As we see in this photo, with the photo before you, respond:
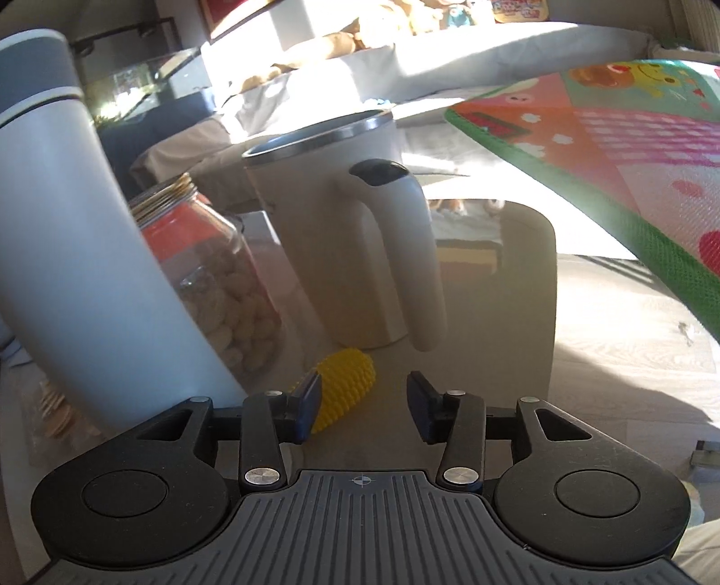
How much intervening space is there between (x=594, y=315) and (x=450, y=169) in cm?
52.9

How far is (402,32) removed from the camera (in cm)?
117.9

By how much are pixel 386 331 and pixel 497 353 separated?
74 mm

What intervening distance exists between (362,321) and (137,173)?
73.17 inches

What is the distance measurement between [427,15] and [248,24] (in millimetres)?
1157

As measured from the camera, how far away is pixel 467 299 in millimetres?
247

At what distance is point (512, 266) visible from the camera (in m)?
0.27

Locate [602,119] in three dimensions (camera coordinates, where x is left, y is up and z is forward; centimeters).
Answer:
(-21.5, 15.8, 21.1)

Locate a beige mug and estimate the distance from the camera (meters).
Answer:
(341,234), 0.170 meters

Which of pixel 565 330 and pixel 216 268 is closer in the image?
pixel 216 268

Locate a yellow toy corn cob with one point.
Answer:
(344,388)

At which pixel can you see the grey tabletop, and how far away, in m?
(486, 341), 0.210 m

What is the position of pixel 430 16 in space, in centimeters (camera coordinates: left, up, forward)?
(-31.3, 127.0, 110.6)

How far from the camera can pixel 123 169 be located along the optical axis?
141.8 centimetres

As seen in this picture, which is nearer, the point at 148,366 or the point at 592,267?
the point at 148,366

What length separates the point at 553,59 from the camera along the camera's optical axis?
2.872ft

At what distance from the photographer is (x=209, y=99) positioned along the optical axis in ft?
6.03

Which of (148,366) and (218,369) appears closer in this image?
(148,366)

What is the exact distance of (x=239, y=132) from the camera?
5.670 ft

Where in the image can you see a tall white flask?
[67, 234]

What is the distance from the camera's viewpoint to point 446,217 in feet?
1.20
